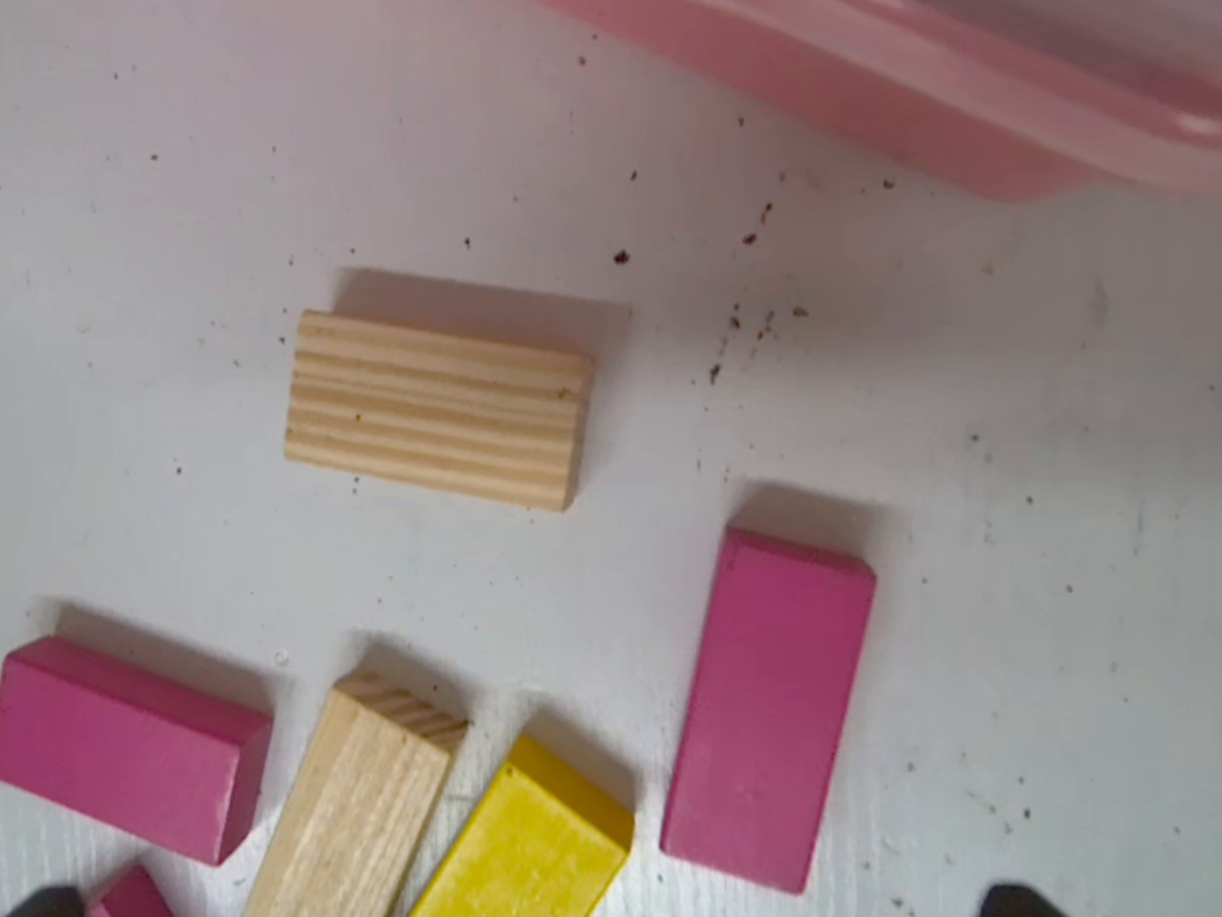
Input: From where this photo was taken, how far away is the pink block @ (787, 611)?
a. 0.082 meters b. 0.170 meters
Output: b.
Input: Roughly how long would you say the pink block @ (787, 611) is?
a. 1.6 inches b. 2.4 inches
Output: b.
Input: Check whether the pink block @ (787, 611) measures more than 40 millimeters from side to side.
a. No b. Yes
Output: a.
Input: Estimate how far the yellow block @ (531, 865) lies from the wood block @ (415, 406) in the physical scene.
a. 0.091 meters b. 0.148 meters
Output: a.
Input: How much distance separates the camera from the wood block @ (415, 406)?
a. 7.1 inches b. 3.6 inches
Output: a.
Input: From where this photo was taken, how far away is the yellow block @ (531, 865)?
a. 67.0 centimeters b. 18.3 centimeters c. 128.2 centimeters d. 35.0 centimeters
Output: b.
